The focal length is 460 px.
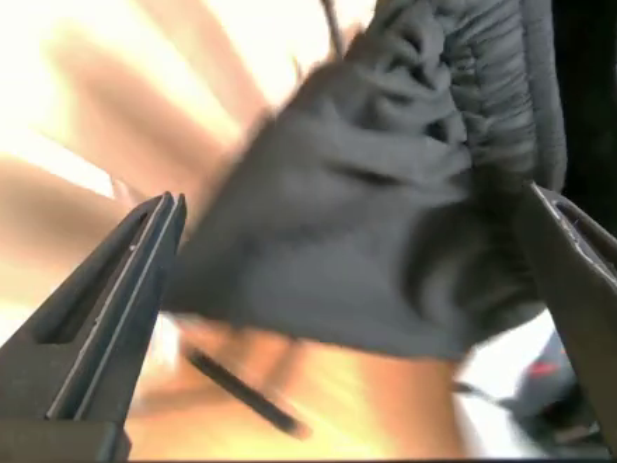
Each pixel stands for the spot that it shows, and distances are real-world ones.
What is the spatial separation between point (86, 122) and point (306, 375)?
89.1 cm

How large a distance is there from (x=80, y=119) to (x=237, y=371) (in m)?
0.880

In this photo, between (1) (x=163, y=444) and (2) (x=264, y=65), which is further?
(1) (x=163, y=444)

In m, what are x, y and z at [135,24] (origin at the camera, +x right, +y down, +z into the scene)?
(-0.309, -0.370, 0.814)

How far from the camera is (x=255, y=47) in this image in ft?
3.585

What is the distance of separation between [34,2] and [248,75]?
53.3cm

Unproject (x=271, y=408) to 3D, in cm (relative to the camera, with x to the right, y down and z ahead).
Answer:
(-10.8, 51.4, 133.5)

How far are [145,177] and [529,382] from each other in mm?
921

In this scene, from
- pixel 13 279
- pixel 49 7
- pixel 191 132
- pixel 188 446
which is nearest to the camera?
pixel 49 7

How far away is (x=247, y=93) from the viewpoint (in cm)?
116.5

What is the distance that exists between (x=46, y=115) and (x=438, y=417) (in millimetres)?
1119

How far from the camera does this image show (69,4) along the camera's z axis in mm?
693

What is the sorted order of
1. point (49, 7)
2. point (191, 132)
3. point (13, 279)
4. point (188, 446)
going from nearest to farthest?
point (49, 7) < point (13, 279) < point (191, 132) < point (188, 446)

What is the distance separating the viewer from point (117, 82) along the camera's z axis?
2.740 feet

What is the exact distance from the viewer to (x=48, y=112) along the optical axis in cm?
75.0

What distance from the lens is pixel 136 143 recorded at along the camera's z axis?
96.5 cm

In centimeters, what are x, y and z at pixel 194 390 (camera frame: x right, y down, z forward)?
(-35.4, 49.3, 143.1)

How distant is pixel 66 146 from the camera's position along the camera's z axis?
31.32 inches

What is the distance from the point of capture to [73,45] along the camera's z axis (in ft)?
2.408

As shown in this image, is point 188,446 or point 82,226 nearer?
point 82,226

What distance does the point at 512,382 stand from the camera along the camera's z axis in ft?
3.122

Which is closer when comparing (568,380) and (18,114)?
(18,114)

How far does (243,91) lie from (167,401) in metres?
0.974
